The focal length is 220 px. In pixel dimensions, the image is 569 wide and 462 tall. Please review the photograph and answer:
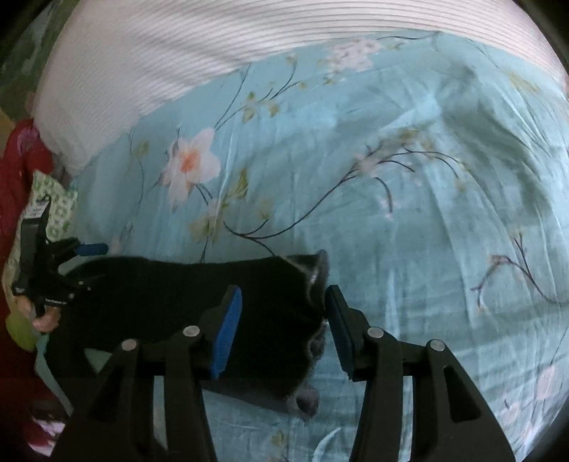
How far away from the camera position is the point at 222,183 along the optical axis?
20.6 centimetres

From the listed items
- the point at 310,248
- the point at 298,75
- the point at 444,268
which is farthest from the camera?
the point at 298,75

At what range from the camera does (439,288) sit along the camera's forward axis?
0.094m

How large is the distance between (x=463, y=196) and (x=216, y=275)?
0.184 metres

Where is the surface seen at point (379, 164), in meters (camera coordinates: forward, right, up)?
(0.142, 0.071, 0.052)

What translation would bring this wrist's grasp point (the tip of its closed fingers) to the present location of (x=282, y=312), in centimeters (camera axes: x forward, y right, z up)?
(-1.4, 0.0, -0.6)

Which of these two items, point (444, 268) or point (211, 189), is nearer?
point (444, 268)

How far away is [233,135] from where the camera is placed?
214 millimetres

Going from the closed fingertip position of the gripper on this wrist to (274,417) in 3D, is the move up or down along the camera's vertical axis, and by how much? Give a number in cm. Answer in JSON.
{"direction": "down", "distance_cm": 7.7}

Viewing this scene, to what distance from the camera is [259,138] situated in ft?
0.657

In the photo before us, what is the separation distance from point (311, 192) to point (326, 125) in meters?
0.073

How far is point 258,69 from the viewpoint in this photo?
21.9cm

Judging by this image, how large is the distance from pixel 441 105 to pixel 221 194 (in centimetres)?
22.4

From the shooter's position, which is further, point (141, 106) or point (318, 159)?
point (141, 106)

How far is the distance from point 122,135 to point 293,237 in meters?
0.457

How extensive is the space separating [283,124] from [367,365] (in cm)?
20.3

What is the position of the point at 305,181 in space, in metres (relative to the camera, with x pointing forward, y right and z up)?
(0.163, 0.018, 0.041)

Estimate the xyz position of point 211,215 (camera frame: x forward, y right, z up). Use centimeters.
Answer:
(19.8, -6.6, 1.9)

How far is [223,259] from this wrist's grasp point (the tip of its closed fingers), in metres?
0.066

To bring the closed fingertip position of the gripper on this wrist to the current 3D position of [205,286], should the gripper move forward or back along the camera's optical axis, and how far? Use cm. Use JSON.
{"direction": "forward", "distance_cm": 2.9}

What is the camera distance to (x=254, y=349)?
111 mm

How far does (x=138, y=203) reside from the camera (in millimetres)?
260

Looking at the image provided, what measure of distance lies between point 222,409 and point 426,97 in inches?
11.91

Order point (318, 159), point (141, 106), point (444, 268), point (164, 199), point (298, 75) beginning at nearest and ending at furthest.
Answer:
1. point (444, 268)
2. point (318, 159)
3. point (298, 75)
4. point (164, 199)
5. point (141, 106)

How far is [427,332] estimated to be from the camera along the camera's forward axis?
88mm

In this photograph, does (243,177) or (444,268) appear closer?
(444,268)

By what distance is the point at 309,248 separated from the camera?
0.139 metres
